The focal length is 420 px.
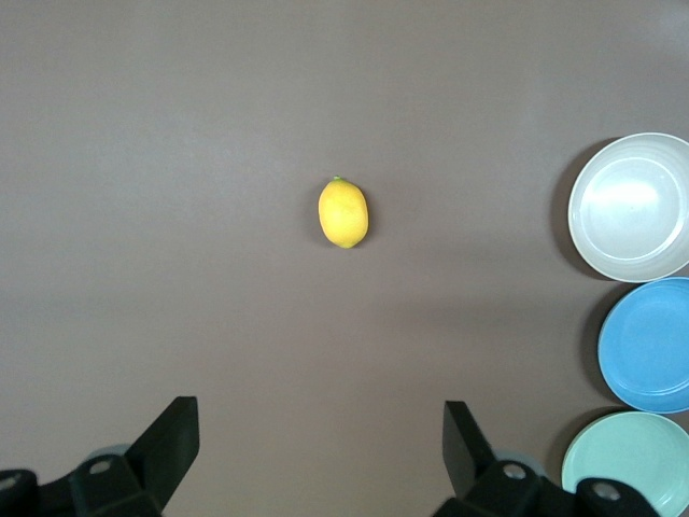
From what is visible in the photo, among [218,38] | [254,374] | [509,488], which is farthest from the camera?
[254,374]

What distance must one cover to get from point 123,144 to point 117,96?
0.206ft

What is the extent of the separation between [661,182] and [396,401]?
0.472m

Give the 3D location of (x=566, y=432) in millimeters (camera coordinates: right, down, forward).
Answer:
(327, 253, 617)

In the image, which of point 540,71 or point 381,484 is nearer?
point 540,71

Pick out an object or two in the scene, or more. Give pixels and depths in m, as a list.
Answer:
- lemon (345, 211): 0.523 m

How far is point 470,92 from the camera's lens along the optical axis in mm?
550

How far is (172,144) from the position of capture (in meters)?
0.560

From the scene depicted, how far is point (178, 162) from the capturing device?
0.563 meters

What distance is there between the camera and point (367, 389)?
0.607m

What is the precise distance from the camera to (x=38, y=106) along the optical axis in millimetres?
552

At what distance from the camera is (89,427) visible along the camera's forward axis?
61.6 centimetres

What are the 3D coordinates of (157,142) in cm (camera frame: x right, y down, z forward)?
(-25.6, -16.2, 55.9)

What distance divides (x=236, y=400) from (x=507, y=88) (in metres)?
0.575

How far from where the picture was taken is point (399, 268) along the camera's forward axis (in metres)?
0.584

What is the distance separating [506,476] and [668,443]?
2.264ft

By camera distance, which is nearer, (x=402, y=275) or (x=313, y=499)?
(x=402, y=275)

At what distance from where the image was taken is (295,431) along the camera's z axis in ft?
2.021
